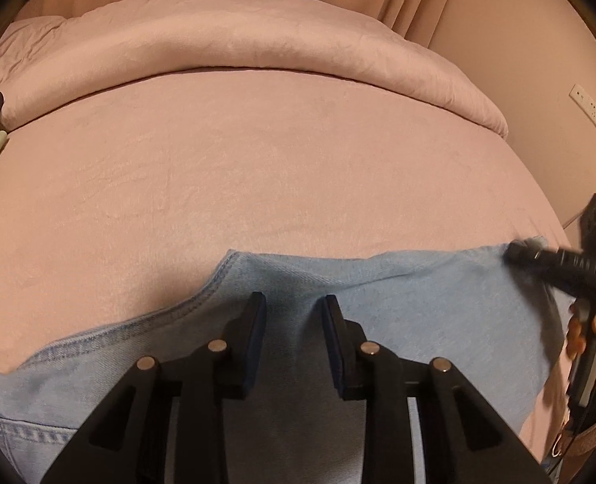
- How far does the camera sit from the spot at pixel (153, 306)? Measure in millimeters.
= 100
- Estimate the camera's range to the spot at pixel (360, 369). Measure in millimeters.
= 68
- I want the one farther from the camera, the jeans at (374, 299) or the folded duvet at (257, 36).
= folded duvet
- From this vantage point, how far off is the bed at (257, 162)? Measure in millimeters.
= 165
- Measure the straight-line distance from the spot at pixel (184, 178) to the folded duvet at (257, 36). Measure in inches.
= 9.0
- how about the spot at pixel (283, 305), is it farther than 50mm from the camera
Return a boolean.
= true
